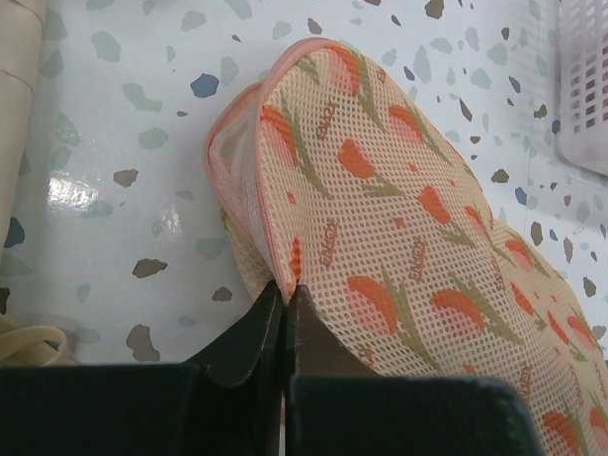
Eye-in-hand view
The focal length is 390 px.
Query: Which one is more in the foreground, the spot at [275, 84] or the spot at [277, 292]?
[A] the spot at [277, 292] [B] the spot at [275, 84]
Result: A
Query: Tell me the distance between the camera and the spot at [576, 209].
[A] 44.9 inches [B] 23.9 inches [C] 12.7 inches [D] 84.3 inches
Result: C
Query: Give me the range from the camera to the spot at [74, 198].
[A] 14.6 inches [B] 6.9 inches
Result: B
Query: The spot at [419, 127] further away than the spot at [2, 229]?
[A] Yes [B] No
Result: A
